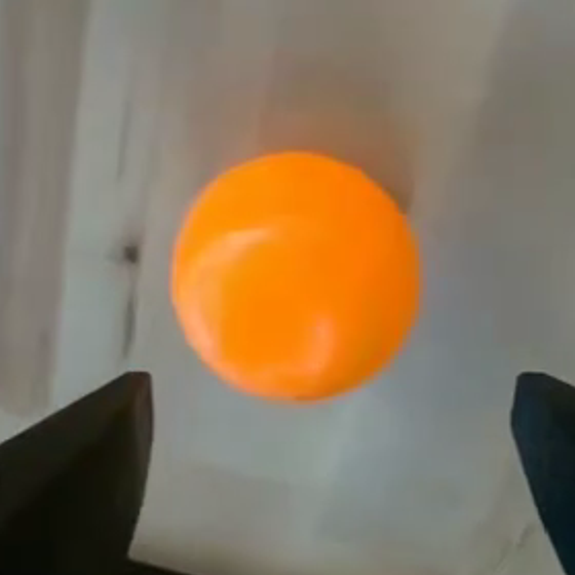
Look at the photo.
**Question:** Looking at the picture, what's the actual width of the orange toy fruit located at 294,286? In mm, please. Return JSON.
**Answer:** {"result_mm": 49}

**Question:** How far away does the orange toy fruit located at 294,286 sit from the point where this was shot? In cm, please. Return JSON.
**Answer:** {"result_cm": 12.4}

